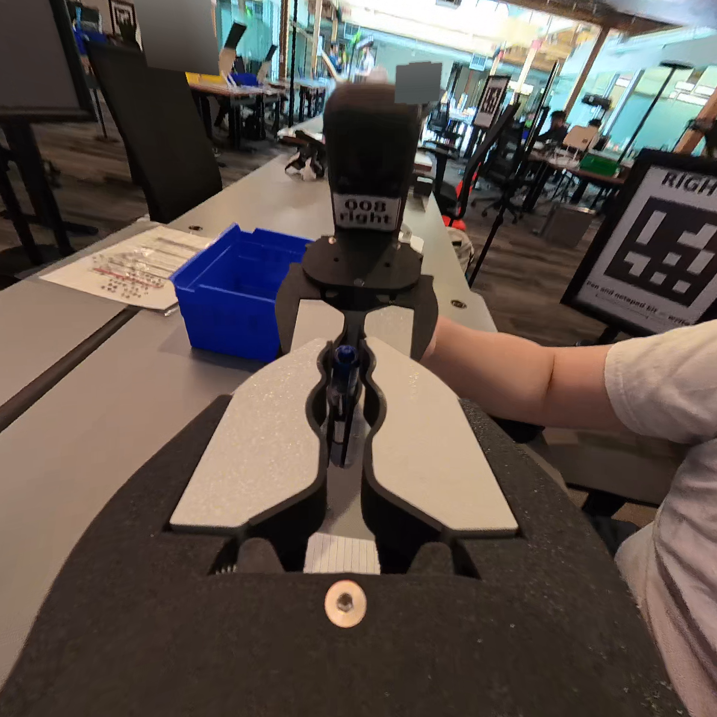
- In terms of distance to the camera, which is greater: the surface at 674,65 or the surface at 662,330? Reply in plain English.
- The more distant is the surface at 674,65.
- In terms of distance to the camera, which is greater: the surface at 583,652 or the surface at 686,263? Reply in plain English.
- The more distant is the surface at 686,263.
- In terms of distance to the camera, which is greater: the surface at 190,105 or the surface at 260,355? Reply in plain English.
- The more distant is the surface at 190,105.
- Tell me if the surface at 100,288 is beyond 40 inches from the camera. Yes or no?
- No.
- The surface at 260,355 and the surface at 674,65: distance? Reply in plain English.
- The distance is about 276.0 inches.
